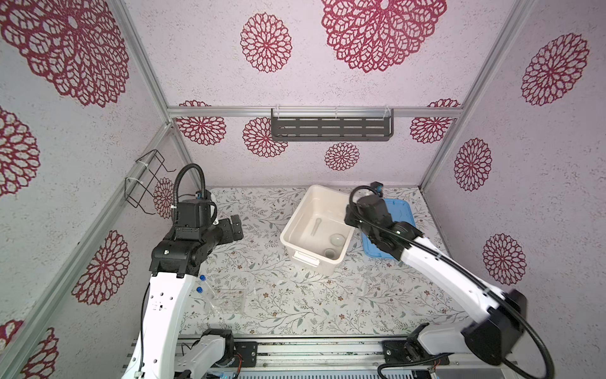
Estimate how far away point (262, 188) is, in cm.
124.4
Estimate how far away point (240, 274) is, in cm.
93.7
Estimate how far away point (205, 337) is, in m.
0.645
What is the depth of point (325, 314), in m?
0.837
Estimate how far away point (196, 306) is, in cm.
85.6
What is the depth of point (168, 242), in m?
0.449
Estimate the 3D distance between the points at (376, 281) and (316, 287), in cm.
23.8
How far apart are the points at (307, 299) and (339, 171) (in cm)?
66.1
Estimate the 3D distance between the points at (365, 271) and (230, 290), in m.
0.533
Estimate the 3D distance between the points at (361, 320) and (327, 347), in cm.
15.2
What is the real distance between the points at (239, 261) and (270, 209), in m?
0.295
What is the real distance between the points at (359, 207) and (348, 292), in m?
0.434
